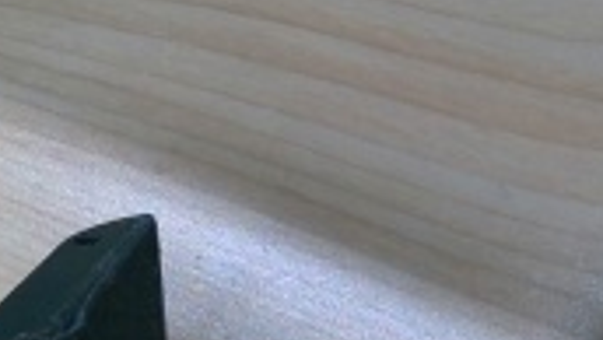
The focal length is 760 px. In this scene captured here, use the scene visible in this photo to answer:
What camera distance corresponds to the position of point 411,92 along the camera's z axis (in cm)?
12.9

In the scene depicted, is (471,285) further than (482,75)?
No

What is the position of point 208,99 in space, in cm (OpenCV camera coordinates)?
(-1.5, -1.1, 13.0)

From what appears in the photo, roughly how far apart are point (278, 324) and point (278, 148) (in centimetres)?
3.0

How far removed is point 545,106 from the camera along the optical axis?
0.412 feet

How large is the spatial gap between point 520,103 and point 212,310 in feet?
0.199

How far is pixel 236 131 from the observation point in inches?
4.97

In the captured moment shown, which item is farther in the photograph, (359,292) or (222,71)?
(222,71)

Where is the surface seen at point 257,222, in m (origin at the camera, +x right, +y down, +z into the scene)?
(-0.007, 0.008, 0.117)

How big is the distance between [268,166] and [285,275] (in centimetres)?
1.9

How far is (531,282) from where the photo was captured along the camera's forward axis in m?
0.108

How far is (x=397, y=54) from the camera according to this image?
0.438ft

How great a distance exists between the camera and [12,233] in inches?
4.64

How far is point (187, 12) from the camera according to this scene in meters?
0.141

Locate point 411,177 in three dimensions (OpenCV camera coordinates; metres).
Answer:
(0.017, 0.001, 0.119)

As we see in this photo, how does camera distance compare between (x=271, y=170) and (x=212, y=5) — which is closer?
(x=271, y=170)

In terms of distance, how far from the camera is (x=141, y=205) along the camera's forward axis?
11.9cm

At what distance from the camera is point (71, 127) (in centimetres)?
12.8

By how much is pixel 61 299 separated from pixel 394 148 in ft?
0.223

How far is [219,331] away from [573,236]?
0.178ft
